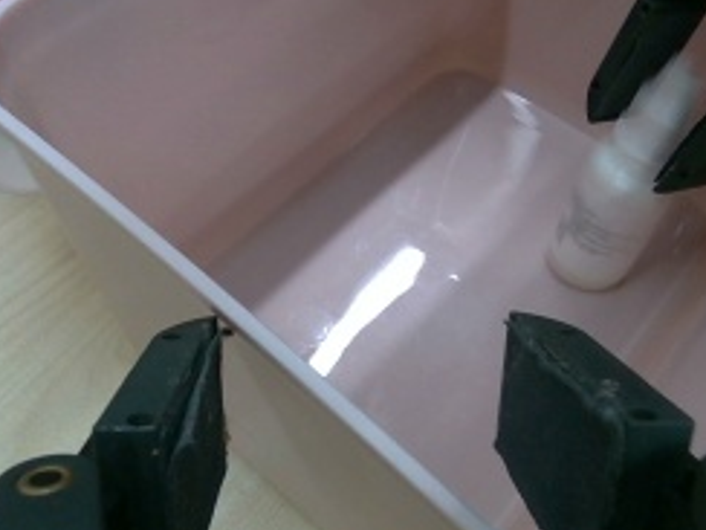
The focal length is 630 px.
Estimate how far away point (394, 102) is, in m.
0.28
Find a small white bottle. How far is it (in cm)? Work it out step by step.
Location: (606, 224)
Edges: (577, 284), (686, 67)
Span in the image = √((686 − 577)² + (284 − 67)²) = 243 px
Actual span ≈ 8.2 cm
Depth = focal length × actual span / span in the image = 630 × 8.2 / 243 = 21.3 cm
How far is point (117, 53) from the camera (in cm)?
15.8
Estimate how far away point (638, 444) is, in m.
0.07
